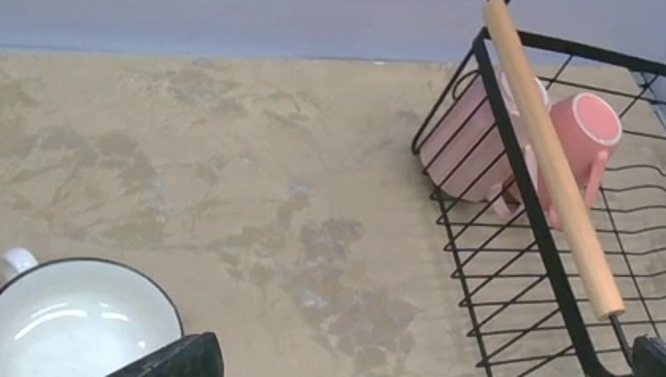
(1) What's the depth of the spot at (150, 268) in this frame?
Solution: 51.0 centimetres
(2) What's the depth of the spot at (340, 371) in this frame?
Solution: 51.5 centimetres
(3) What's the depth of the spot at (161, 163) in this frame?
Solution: 56.1 centimetres
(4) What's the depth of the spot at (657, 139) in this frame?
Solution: 83.7 centimetres
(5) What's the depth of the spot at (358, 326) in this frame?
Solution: 54.0 centimetres
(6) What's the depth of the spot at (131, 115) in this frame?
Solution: 57.5 centimetres
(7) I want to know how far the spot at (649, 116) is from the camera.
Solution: 86.2 centimetres
